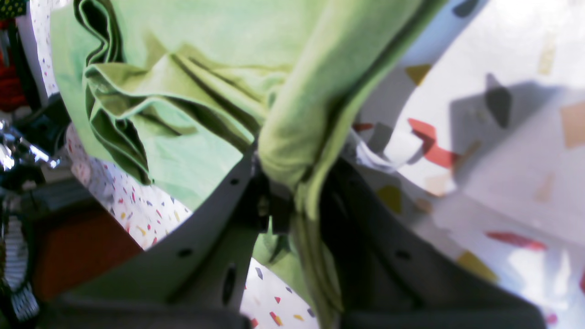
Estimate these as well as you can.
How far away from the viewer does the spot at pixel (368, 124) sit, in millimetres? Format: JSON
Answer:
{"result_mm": 93}
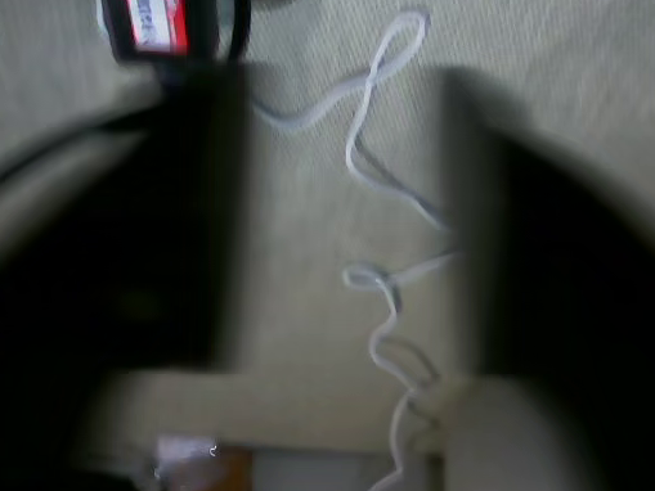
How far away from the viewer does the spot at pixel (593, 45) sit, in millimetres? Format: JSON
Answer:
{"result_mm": 491}
